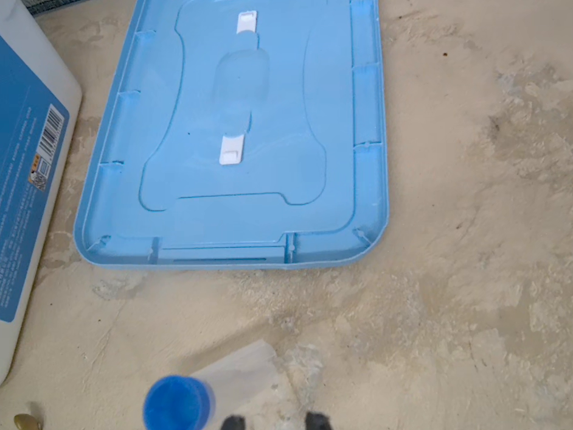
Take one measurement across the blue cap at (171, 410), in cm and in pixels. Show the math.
Actual span ≈ 1.8 cm
Opposite edges: (145, 424), (209, 392)
Apparent span = √((209 - 145)² + (424 - 392)²) = 72 px
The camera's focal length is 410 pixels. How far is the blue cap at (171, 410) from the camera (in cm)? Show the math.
Depth = focal length × actual span / apparent span = 410 × 1.8 / 72 = 10.2 cm
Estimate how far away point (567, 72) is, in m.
0.313
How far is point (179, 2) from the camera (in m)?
0.438
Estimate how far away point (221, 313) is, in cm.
29.1
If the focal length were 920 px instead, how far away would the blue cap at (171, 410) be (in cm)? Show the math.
Depth = focal length × actual span / apparent span = 920 × 1.8 / 72 = 23.0 cm
